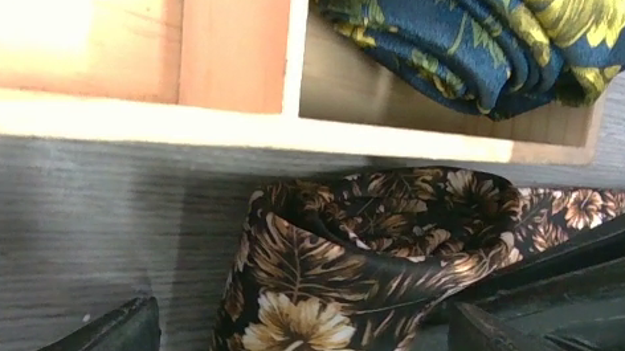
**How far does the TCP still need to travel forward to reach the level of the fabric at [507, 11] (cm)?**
About 2.4 centimeters.

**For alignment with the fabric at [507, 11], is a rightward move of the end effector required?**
Yes.

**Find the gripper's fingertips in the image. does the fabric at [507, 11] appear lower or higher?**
Higher.

